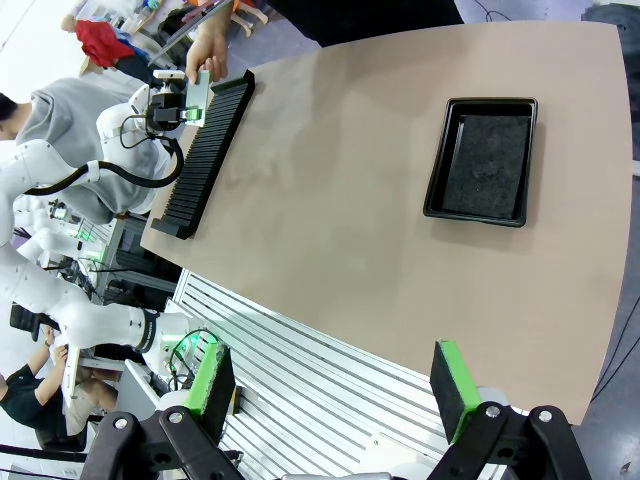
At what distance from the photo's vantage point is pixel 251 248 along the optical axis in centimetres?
71.1

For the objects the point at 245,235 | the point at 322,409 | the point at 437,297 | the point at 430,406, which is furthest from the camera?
the point at 245,235

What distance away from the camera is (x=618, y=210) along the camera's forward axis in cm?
32.8

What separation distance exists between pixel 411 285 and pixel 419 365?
0.359 feet

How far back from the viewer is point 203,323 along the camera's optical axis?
980mm

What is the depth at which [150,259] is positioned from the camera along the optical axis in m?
2.258

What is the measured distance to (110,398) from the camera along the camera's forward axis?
205.8 centimetres

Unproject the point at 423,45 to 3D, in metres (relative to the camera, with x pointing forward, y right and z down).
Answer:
(0.583, 0.191, -0.378)

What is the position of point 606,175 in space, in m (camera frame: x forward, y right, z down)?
(0.345, 0.359, -0.090)

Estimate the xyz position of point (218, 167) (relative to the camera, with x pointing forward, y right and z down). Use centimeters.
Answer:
(87.3, -26.1, -20.2)

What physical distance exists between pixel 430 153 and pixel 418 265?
0.174 metres

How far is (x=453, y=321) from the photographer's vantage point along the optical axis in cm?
43.0

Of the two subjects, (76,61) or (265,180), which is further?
(76,61)

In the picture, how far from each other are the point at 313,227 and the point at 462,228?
26.2 centimetres

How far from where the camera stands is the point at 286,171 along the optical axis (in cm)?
71.2

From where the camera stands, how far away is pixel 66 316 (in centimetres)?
71.7

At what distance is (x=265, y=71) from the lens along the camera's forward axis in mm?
900

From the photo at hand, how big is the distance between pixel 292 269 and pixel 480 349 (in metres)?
0.344

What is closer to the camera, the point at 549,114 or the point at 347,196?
the point at 549,114

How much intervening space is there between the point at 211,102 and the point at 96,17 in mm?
4271

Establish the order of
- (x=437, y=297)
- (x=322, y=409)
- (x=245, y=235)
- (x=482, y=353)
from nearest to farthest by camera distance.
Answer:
(x=482, y=353), (x=437, y=297), (x=322, y=409), (x=245, y=235)

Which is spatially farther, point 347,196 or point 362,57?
point 362,57

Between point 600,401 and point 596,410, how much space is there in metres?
0.032
